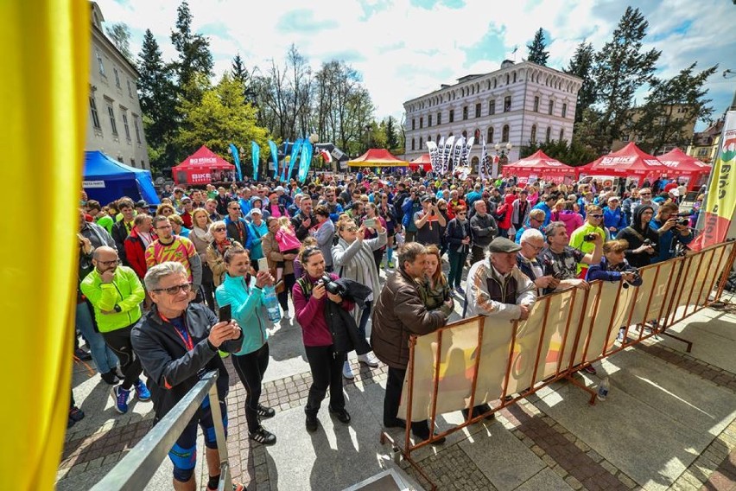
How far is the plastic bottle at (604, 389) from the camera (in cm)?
405.9
